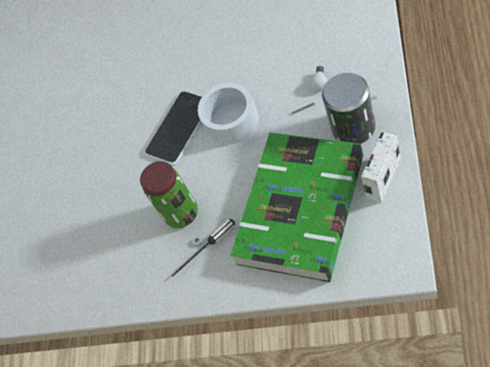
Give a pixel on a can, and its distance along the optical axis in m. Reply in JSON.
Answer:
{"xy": [349, 108], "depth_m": 1.314}

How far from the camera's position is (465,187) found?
2.25 m

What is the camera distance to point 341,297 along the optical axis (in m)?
1.28

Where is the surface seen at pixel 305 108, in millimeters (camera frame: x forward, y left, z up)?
(1462, -104, 129)

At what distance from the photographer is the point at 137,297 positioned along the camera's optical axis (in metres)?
1.37

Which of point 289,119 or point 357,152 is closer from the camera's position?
point 357,152

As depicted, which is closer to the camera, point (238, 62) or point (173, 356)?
point (173, 356)

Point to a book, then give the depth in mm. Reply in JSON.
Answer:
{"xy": [298, 206], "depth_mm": 1336}

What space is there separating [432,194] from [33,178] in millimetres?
1141

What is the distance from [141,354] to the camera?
727 millimetres

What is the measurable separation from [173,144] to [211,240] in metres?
0.21

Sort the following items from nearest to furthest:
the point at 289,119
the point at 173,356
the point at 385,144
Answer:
the point at 173,356 < the point at 385,144 < the point at 289,119

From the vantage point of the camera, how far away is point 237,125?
142.4 centimetres

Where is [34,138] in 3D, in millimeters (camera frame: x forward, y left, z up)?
(1576, 388, 83)

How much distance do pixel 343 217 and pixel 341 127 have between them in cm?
14.8

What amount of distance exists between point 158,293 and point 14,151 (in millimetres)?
428

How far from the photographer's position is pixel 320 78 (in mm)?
1454

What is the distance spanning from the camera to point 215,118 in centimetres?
150.1

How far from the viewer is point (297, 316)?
7.170ft
